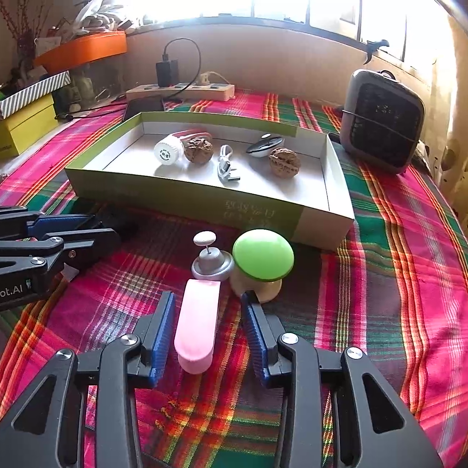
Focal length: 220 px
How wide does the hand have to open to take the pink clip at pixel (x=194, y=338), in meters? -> 0.017 m
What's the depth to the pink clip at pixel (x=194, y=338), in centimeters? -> 9.0 cm
